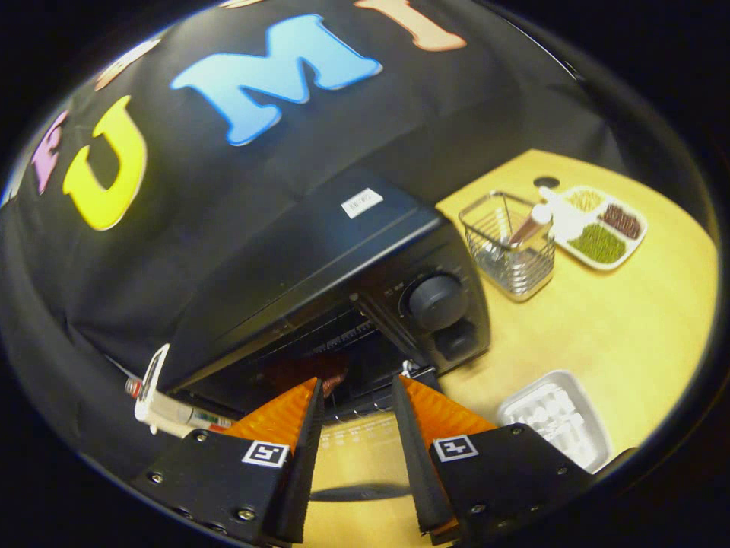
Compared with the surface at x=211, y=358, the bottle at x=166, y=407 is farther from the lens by seven centimetres.
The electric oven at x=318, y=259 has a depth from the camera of fifteen centimetres.
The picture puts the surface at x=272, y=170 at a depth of thirty-seven centimetres.
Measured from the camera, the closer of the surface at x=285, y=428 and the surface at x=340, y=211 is the surface at x=285, y=428.
